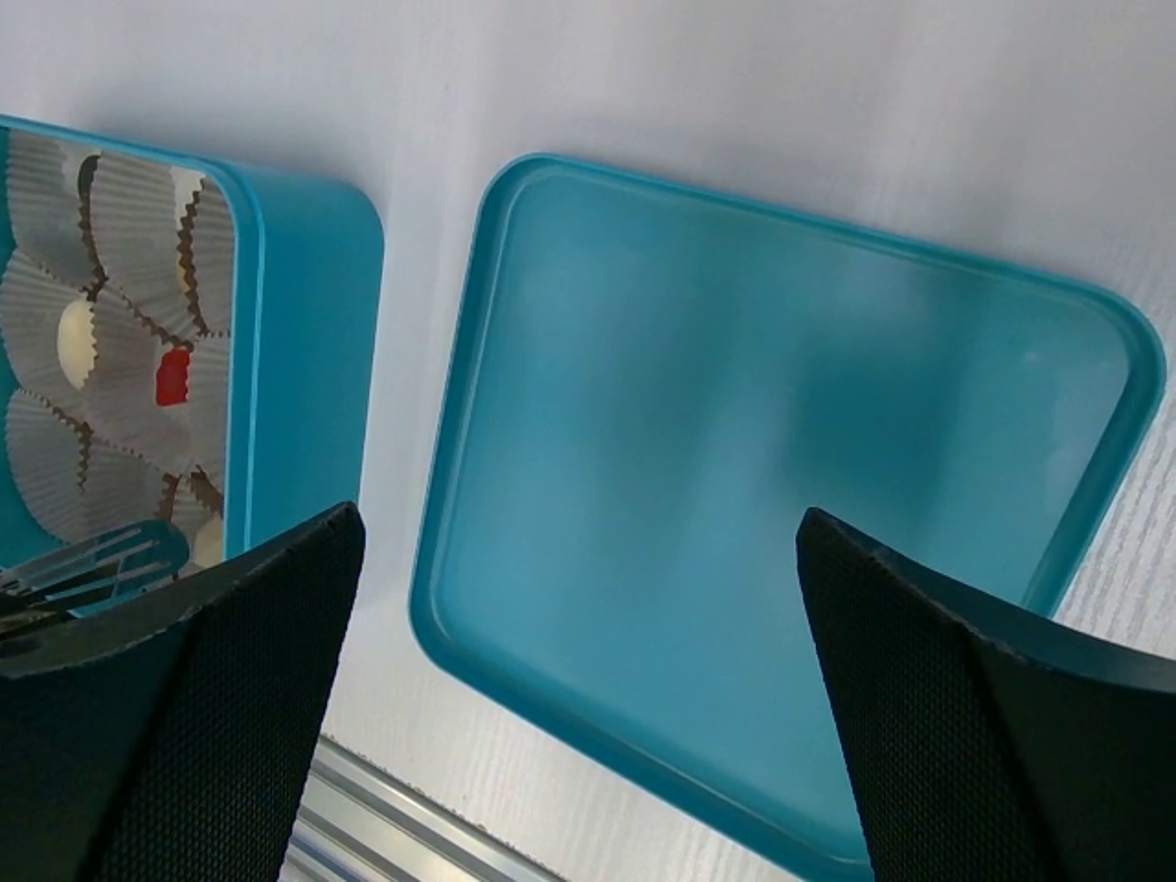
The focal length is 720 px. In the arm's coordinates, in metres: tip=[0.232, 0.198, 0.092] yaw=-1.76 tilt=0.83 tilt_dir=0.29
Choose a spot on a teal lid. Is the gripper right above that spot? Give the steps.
Teal lid: pixel (770, 458)
Going straight down, the gripper lands at: (699, 462)
Error right in the picture ≈ 0.021 m
Error up in the picture ≈ 0.004 m
Picture right, in the arm's axes = (cos(yaw), sin(yaw)) = (cos(-1.76), sin(-1.76)) = (-0.188, -0.982)
Picture up, in the arm's axes = (-sin(yaw), cos(yaw)) = (0.982, -0.188)
Move = error right × picture right + error up × picture up = 0.021 × (-0.188, -0.982) + 0.004 × (0.982, -0.188) = (0.000, -0.021) m
New position = tip + move = (0.232, 0.198) + (0.000, -0.021) = (0.232, 0.177) m
Distance to move = √(0.000² + (-0.021)²) = 0.021 m
Lined up (within 0.02 m)? 0.021 ≥ 0.02, so no
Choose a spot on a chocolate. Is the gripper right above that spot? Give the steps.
Chocolate: pixel (171, 377)
Going straight down, the gripper lands at: (699, 462)
Error right in the picture ≈ -0.226 m
Error up in the picture ≈ 0.019 m
Picture right, in the arm's axes = (cos(yaw), sin(yaw)) = (cos(-1.76), sin(-1.76)) = (-0.188, -0.982)
Picture up, in the arm's axes = (-sin(yaw), cos(yaw)) = (0.982, -0.188)
Move = error right × picture right + error up × picture up = -0.226 × (-0.188, -0.982) + 0.019 × (0.982, -0.188) = (0.061, 0.218) m
New position = tip + move = (0.232, 0.198) + (0.061, 0.218) = (0.293, 0.416) m
Distance to move = √(0.061² + 0.218²) = 0.226 m
Lined up (within 0.02 m)? 0.226 ≥ 0.02, so no
